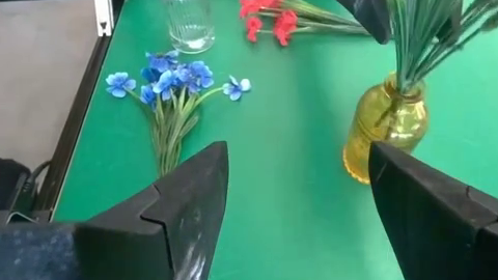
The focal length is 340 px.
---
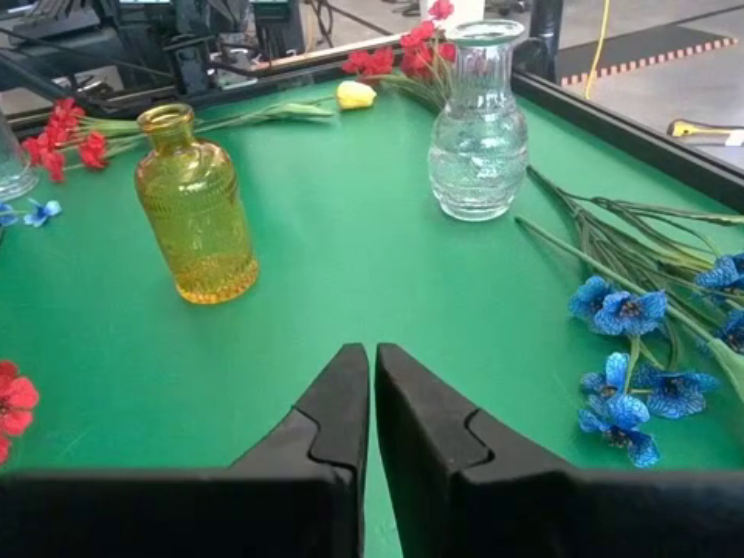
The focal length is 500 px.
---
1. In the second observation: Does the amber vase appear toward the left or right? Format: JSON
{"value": "left"}
